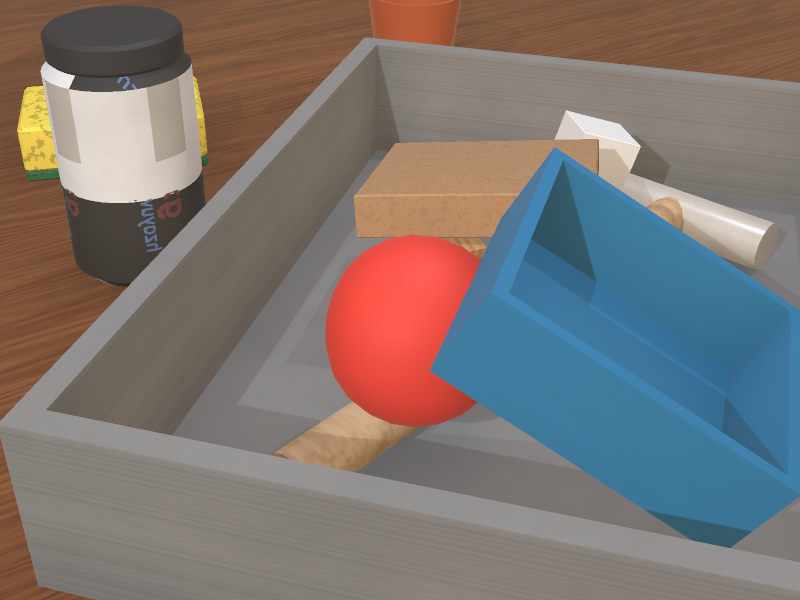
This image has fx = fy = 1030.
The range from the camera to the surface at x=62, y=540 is 35.6cm.
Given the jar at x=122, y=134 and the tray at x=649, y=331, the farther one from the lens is the jar.
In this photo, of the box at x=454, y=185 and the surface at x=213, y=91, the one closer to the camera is the box at x=454, y=185.
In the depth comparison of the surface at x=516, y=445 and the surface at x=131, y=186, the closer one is the surface at x=516, y=445.
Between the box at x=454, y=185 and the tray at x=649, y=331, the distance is 11.2cm.
